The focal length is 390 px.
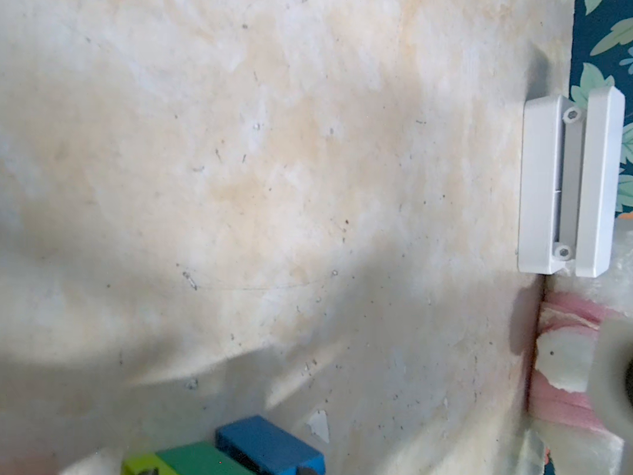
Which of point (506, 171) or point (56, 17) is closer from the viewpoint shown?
point (56, 17)

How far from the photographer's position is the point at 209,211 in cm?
12.2

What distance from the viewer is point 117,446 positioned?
0.098m

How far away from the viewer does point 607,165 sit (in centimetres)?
38.9

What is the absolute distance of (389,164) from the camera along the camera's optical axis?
21.4 cm

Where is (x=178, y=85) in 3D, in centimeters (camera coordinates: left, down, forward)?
(4.1, -4.2, 11.2)

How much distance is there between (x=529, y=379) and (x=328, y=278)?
381 mm

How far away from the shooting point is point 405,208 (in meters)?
0.229

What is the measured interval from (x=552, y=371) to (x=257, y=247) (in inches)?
14.38

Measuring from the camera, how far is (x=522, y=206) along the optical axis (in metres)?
0.406

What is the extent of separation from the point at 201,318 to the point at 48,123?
67 millimetres

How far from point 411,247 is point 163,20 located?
0.561 feet

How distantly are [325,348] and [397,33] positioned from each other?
150mm

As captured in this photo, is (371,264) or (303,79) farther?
(371,264)

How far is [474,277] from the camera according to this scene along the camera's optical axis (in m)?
0.320

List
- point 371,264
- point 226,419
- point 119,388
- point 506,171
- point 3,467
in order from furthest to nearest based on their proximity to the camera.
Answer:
1. point 506,171
2. point 371,264
3. point 226,419
4. point 119,388
5. point 3,467

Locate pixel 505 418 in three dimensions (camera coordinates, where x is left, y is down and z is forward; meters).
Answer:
(-0.169, 0.159, 0.402)

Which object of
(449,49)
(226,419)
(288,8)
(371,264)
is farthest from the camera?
(449,49)

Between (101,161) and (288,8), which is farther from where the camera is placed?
(288,8)

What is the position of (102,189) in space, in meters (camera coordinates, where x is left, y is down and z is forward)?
(0.056, -0.012, 0.094)

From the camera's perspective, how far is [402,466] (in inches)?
9.25

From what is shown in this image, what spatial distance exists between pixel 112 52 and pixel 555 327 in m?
0.452

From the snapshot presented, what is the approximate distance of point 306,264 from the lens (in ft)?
0.529
